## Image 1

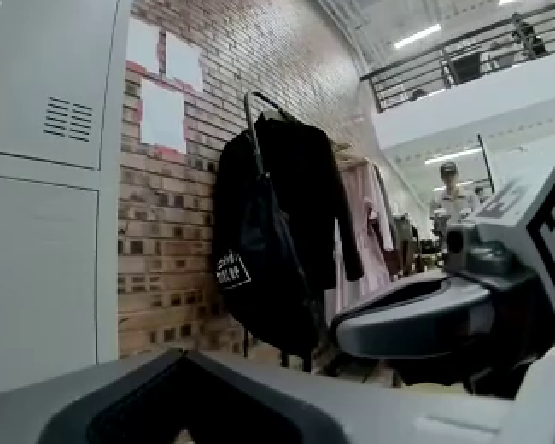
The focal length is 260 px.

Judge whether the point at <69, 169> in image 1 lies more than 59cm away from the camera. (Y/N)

N

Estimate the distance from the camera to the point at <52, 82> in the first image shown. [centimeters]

24.5cm

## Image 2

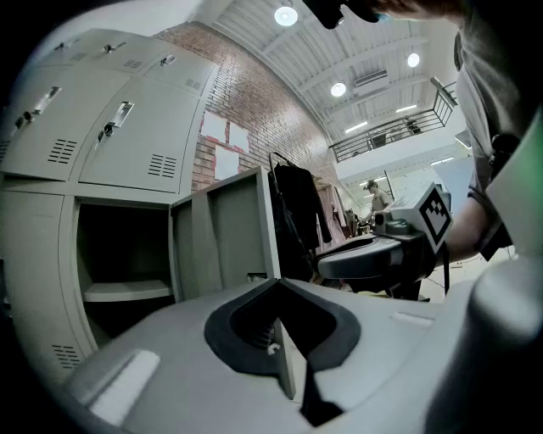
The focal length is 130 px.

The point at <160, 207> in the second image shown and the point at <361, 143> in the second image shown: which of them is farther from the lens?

the point at <361, 143> in the second image shown

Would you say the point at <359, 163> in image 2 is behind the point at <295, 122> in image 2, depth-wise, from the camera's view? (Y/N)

Y

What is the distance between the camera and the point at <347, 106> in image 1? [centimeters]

302.5cm

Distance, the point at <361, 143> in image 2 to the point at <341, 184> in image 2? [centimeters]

145.8cm

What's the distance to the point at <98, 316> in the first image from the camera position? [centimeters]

26.4cm

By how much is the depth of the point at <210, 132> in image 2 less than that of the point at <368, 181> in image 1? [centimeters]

62.8cm

